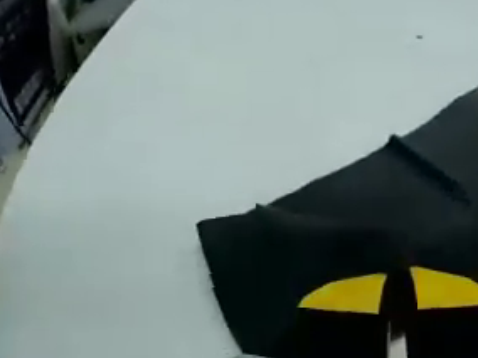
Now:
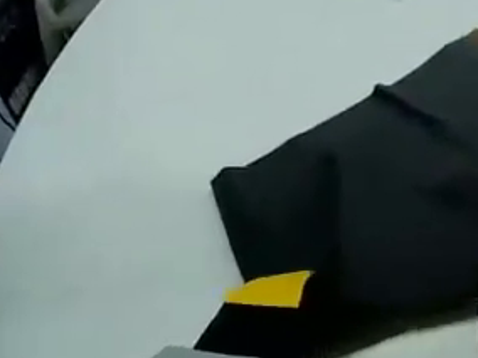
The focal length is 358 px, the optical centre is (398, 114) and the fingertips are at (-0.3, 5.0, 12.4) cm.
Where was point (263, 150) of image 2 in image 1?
[283, 191]
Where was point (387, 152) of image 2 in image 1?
[397, 201]
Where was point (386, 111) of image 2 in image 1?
[398, 162]
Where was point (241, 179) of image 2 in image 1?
[261, 218]
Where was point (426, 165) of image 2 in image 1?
[431, 217]
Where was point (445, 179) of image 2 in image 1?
[447, 230]
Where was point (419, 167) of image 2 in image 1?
[426, 217]
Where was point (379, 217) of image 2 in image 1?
[387, 262]
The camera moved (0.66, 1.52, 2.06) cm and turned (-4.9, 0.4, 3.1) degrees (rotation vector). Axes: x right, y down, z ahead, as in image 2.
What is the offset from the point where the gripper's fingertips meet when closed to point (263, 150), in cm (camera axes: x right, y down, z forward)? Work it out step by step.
Same point in image 1: (283, 191)
Lens distortion: small
Without the rotation = (283, 191) rotated by (4.9, -0.4, -3.1) degrees = (285, 166)
Shift in x = 285 - 263 = 22 px
Pixels from centre = 285 - 398 = -113 px
Depth = (focal length * move right - pixels from centre * move ahead) / shift = (358 * 0.66 - (-113) * 2.06) / 22 = (236.28 - (-232.78)) / 22 = 469.06 / 22 = 21.3 cm
Right of the camera: about -8.5 cm
Down from the camera: about 2.3 cm
From the fingertips = (right, down, depth) - fingertips = (-8.5, 2.3, 21.3) - (-0.3, 5.0, 12.4) = (-8.2, -2.7, 8.9) cm
Between the fingers? no
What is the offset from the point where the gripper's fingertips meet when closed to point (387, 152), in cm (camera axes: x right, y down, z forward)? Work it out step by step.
Same point in image 1: (397, 201)
Lens distortion: too large to triangulate
Depth: about 21.6 cm
Right of the camera = (x - centre x) * depth / focal length = (387 - 398) * 21.6 / 358 = -0.7 cm
Down from the camera = (y - centre y) * depth / focal length = (152 - 114) * 21.6 / 358 = 2.3 cm
From the fingertips = (right, down, depth) - fingertips = (-0.7, 2.3, 21.6) - (-0.3, 5.0, 12.4) = (-0.4, -2.7, 9.2) cm
Between the fingers? no
